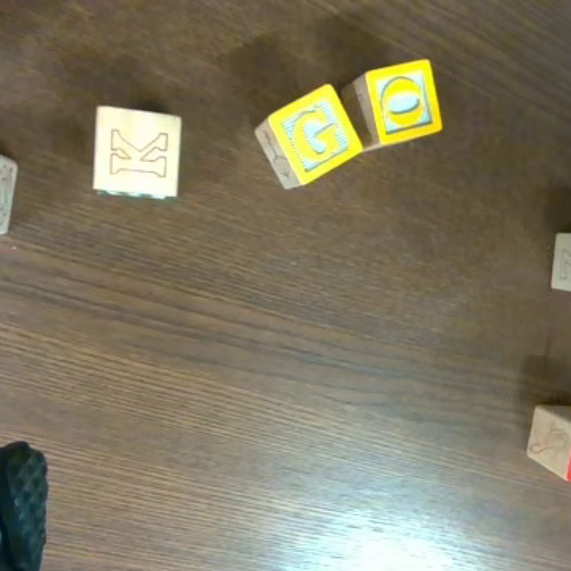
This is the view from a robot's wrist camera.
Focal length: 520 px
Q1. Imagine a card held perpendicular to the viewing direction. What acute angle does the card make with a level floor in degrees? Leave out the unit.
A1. 15

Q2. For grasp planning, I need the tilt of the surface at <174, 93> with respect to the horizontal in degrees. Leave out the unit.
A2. 0

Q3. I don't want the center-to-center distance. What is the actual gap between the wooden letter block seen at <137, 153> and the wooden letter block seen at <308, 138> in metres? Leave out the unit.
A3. 0.032

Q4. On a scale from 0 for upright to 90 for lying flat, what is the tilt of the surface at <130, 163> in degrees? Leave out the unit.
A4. 90

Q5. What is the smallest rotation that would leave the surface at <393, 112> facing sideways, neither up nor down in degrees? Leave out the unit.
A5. 89

